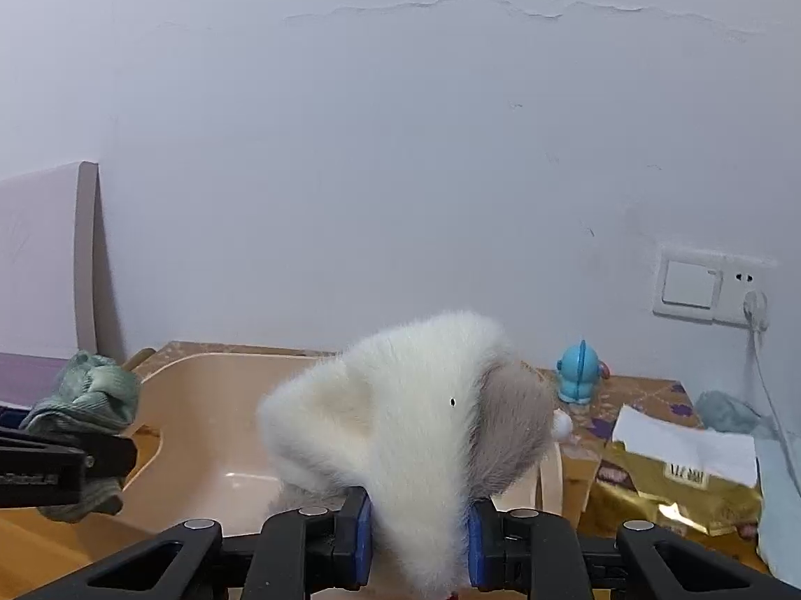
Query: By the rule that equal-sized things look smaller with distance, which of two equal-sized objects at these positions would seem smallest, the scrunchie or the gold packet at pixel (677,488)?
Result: the gold packet
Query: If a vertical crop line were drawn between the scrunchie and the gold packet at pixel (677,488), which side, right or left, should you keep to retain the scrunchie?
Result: left
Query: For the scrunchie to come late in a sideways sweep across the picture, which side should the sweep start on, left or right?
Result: right
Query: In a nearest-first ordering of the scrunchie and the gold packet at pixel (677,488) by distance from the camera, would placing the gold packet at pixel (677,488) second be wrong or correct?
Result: correct
